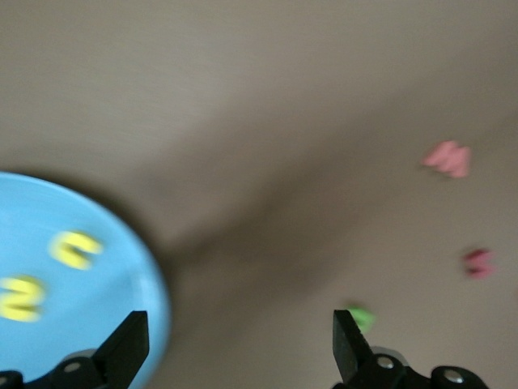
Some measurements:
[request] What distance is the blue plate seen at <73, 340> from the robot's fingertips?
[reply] Measured from the fingertips, the blue plate seen at <73, 340> is 15.6 centimetres away.
